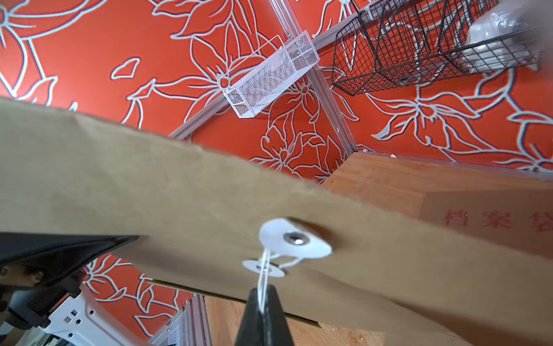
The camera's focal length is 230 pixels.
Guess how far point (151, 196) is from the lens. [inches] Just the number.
2.8
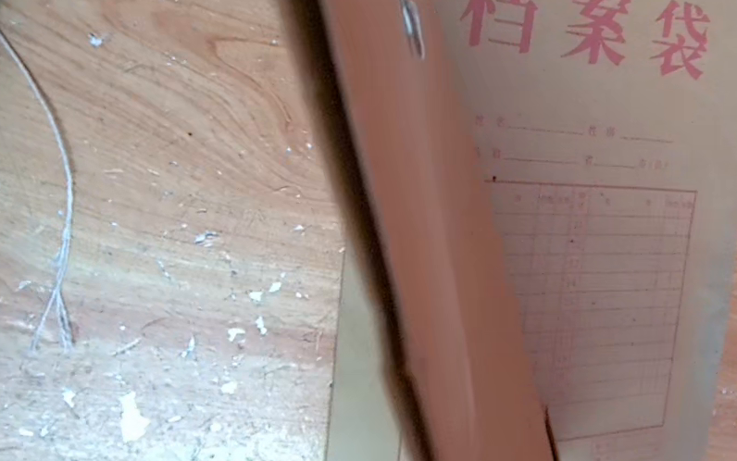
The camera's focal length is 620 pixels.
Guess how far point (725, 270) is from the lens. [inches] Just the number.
14.0
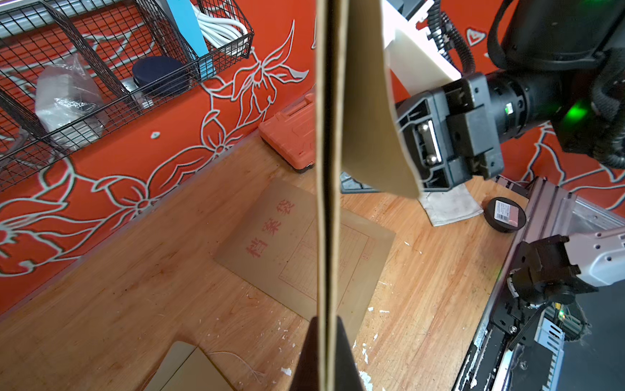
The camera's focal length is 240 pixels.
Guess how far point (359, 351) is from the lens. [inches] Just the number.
17.1
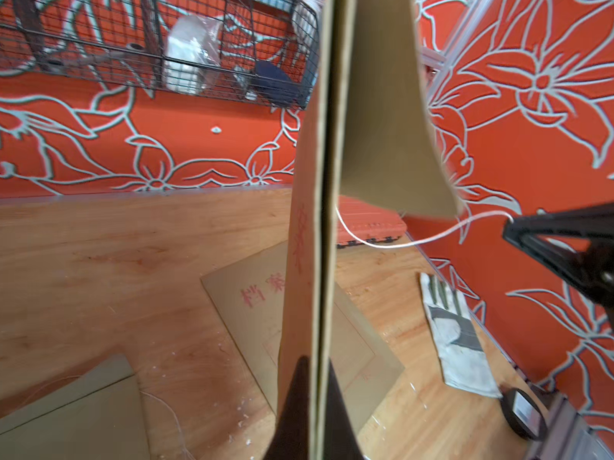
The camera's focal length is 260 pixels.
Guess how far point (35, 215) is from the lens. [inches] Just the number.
17.6
